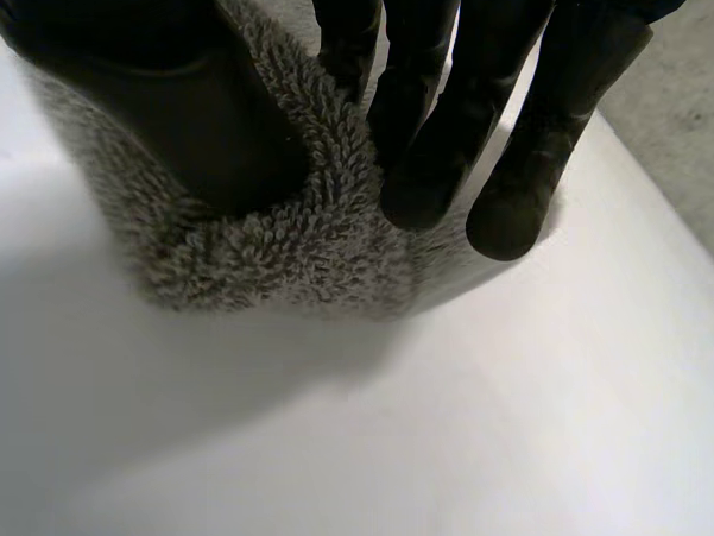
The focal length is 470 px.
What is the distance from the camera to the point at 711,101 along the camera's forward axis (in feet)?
1.77

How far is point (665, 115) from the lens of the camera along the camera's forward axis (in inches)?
22.48

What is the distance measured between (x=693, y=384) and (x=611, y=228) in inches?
5.30

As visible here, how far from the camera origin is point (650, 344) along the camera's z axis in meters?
0.28

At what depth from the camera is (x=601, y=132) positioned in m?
0.57

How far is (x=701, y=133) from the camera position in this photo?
552 mm

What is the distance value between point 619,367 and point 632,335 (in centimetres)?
3.9

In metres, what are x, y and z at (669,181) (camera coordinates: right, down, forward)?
(0.392, -0.109, 0.582)

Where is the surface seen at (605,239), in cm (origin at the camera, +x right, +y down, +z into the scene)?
(18.5, -2.1, 34.8)

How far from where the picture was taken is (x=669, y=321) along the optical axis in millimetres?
321

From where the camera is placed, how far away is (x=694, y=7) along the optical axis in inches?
20.97

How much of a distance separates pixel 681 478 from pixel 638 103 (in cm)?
51.4

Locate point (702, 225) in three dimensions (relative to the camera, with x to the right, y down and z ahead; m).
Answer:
(0.423, -0.052, 0.569)

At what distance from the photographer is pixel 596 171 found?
0.47 metres

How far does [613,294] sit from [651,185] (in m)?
0.37

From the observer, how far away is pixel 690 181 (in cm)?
56.8
